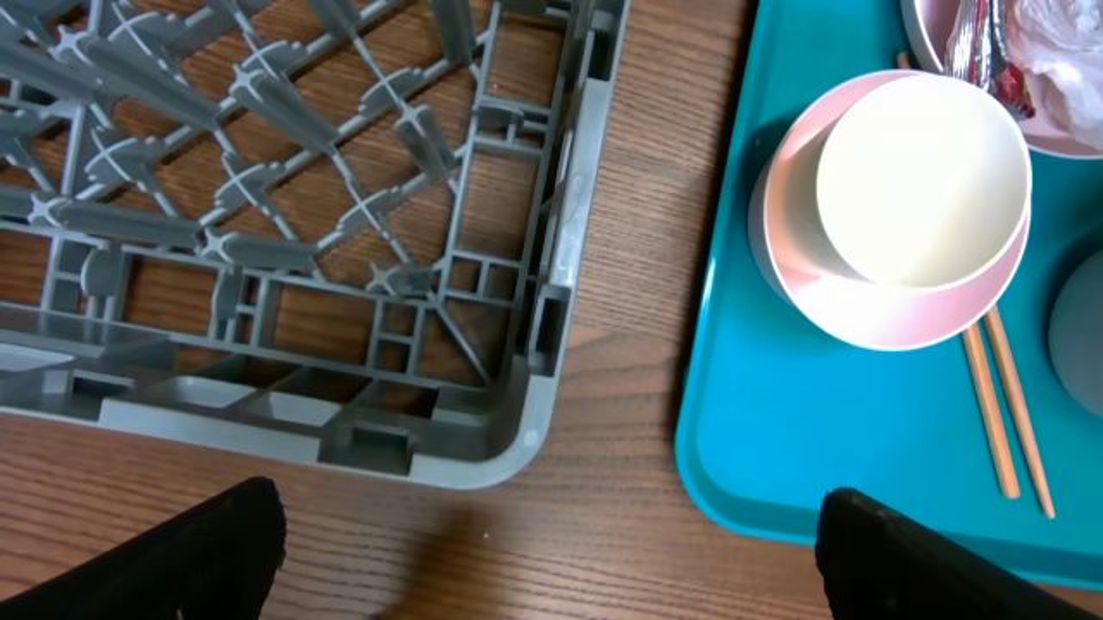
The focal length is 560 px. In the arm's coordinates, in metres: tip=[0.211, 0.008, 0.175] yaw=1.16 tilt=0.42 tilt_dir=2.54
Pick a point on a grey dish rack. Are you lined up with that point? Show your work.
Grey dish rack: at (90, 372)
Spot straight below the gripper: (526, 409)
Error right in the image ≈ -0.151 m
Error up in the image ≈ 0.008 m
Image right, in the arm's axes = (cos(yaw), sin(yaw)) = (cos(1.16), sin(1.16)) = (0.399, 0.917)
Image up, in the arm's axes = (-sin(yaw), cos(yaw)) = (-0.917, 0.399)
Move = error right × image right + error up × image up = -0.151 × (0.399, 0.917) + 0.008 × (-0.917, 0.399) = (-0.068, -0.135) m
Goal = tip + move = (0.211, 0.008) + (-0.068, -0.135) = (0.143, -0.127) m
Length of the move = √((-0.068)² + (-0.135)²) = 0.151 m
Lined up (within 0.02 m)? 0.151 ≥ 0.02, so no
